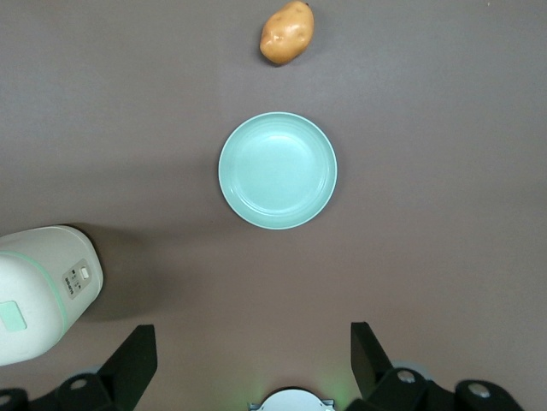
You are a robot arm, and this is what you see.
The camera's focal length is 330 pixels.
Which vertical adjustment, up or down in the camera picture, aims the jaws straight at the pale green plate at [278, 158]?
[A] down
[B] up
[B] up
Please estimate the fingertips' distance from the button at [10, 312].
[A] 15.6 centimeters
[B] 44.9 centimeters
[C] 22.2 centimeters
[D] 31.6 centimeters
[B] 44.9 centimeters
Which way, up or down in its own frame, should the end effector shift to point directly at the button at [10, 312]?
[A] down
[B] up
[A] down
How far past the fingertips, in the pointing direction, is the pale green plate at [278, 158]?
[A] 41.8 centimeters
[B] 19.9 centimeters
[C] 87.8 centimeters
[A] 41.8 centimeters
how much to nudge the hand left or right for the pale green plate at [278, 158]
0.9 centimeters to the right
